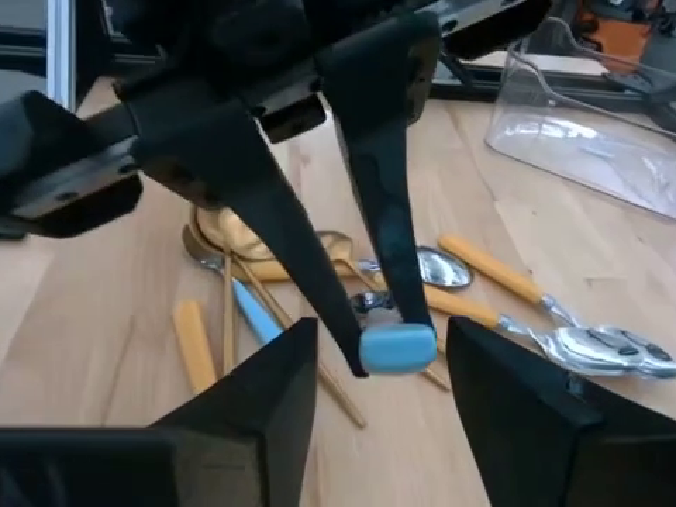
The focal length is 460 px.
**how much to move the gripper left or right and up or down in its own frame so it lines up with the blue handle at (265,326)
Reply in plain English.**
To line the gripper up with the blue handle at (265,326) in its own frame, it should move 5.9 centimeters to the left and 9.4 centimeters down.

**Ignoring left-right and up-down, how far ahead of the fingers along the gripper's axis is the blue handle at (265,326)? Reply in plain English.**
16.9 centimeters from the fingertips.

